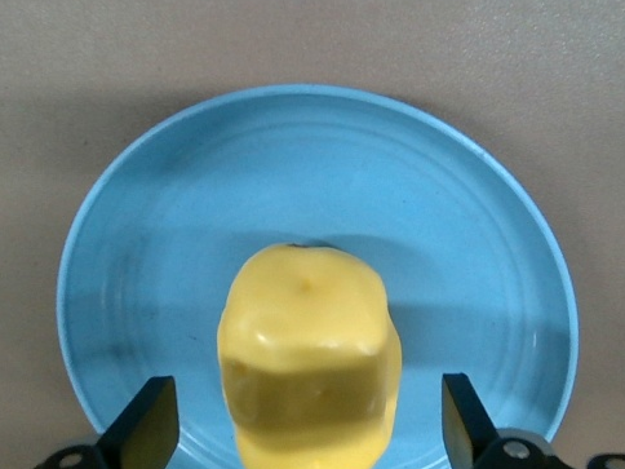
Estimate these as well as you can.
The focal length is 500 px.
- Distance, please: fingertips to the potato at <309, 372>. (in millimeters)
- Around 12mm.
